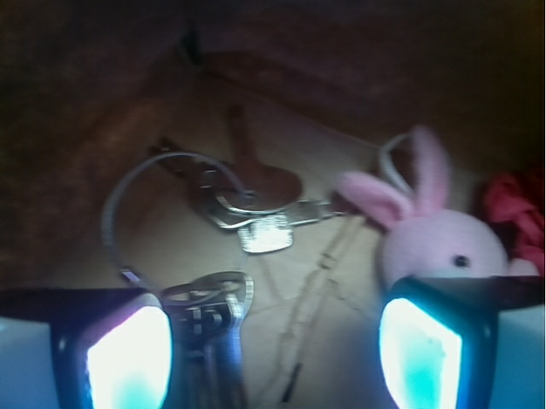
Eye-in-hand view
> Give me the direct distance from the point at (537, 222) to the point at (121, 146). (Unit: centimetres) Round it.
Around 16 centimetres.
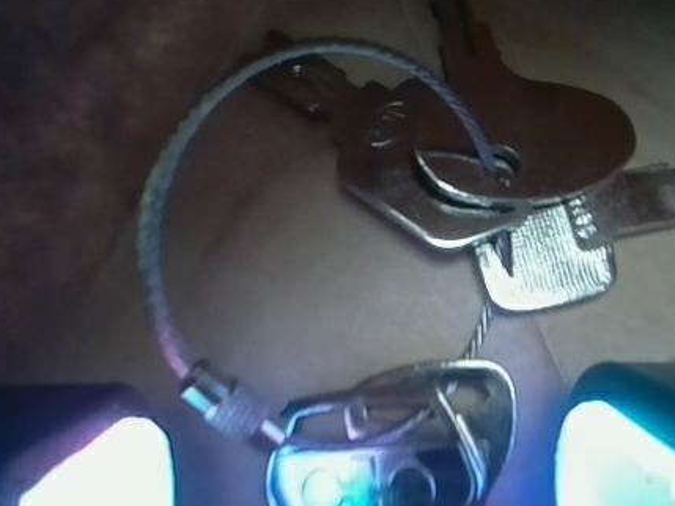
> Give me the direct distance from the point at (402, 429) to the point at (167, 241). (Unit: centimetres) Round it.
Around 5 centimetres.
